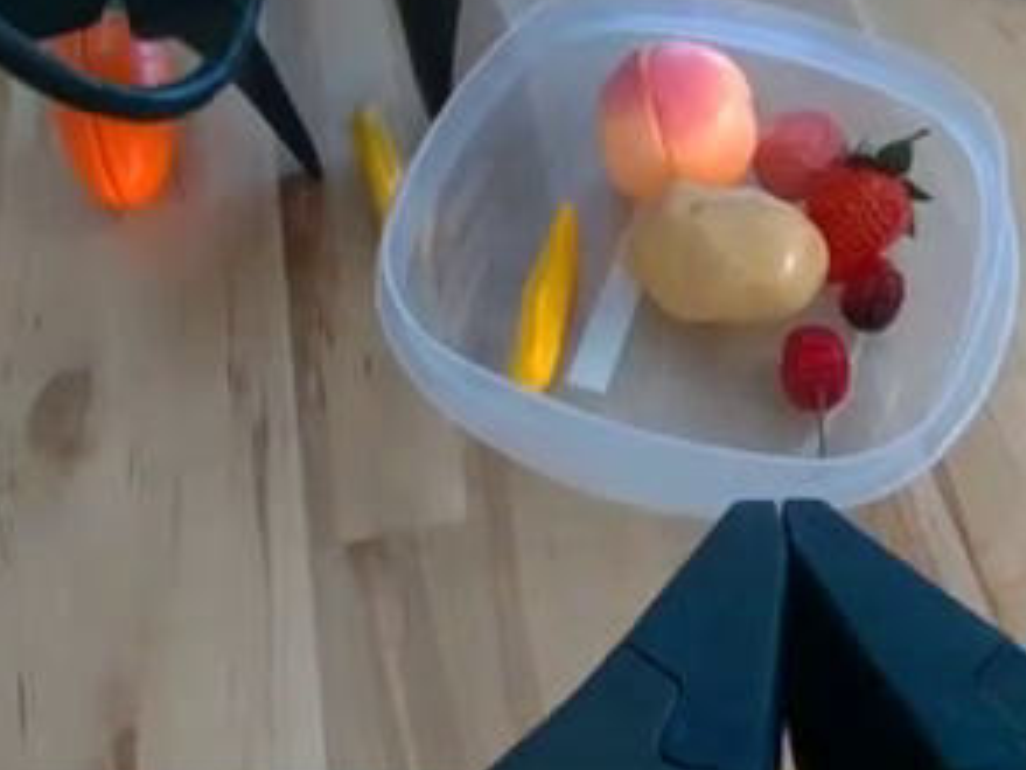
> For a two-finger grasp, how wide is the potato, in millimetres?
Around 40 millimeters
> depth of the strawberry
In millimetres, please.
Around 357 millimeters
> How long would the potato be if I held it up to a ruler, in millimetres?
Around 62 millimeters
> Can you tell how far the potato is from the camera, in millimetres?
Around 338 millimeters
